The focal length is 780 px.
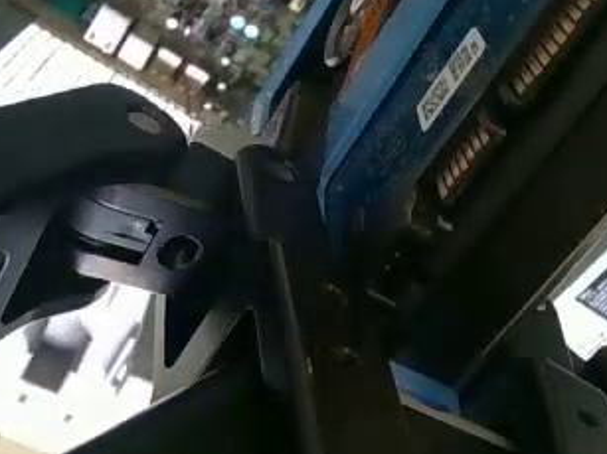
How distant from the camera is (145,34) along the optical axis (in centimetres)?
43.4

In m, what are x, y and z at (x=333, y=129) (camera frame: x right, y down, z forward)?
(0.005, -0.017, 0.134)

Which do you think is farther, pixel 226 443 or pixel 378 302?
pixel 378 302

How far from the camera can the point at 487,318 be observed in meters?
0.10

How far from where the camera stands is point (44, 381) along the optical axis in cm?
61.2

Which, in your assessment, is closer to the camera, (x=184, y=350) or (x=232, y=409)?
(x=232, y=409)

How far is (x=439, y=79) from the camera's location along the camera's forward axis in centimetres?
10.8

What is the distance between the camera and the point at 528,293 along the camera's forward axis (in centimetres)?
10.0

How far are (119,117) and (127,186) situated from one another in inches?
0.41

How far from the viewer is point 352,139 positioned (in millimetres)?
125

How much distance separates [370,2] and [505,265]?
0.238 ft

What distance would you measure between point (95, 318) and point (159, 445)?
0.54 meters

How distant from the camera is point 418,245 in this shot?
10.2 cm

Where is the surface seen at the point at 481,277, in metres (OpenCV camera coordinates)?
(0.023, 0.007, 0.101)

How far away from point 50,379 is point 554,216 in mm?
577

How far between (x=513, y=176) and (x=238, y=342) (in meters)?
0.04

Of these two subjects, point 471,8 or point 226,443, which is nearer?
point 226,443

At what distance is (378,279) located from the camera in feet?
0.35

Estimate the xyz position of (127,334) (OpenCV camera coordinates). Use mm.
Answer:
(-131, 80, 593)

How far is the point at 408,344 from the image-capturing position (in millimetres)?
108

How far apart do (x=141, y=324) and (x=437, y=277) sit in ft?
1.66
